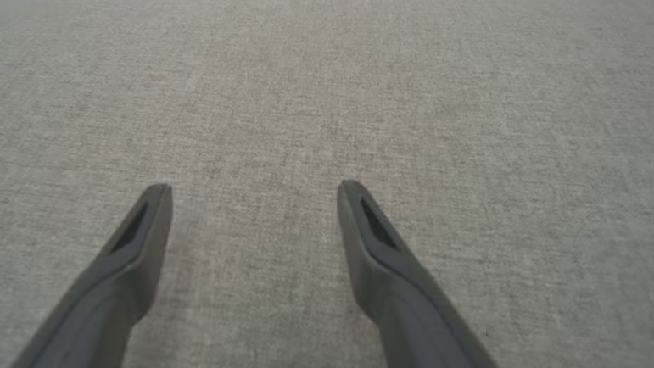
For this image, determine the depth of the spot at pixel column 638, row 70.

183 mm

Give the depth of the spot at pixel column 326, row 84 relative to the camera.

174 mm

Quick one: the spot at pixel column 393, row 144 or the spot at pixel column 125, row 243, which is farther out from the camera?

the spot at pixel column 393, row 144

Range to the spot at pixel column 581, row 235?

123 mm

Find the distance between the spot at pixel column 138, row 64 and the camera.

187 mm

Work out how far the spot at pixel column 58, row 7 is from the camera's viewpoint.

246 mm

